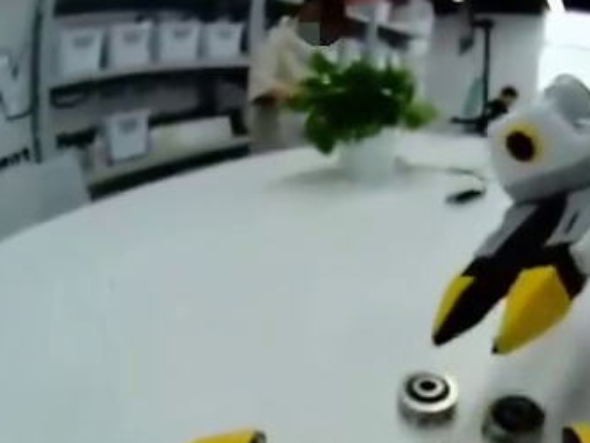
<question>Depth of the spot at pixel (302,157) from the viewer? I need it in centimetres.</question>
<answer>125.0 centimetres.</answer>
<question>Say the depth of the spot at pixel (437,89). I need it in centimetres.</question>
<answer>453.6 centimetres.</answer>
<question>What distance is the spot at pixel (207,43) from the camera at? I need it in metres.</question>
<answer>2.132 metres.</answer>
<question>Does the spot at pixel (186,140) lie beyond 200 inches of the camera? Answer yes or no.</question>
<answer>No.</answer>
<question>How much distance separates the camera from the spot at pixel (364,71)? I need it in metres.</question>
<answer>0.812 metres.</answer>
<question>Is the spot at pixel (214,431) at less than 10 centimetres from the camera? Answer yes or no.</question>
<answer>No.</answer>
